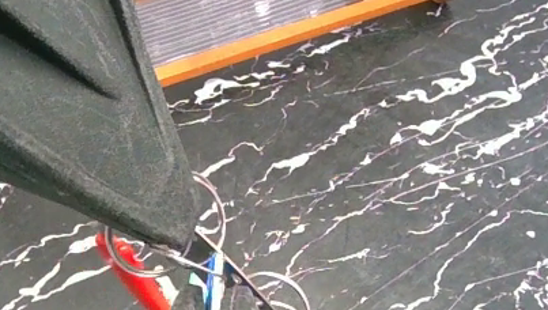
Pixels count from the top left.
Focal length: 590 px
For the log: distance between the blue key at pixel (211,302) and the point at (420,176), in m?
0.318 metres.
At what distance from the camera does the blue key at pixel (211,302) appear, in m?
0.127 metres.
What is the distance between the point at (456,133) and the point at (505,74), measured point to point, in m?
0.093 metres.
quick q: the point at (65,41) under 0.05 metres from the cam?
No.
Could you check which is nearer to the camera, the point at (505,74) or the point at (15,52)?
The point at (15,52).
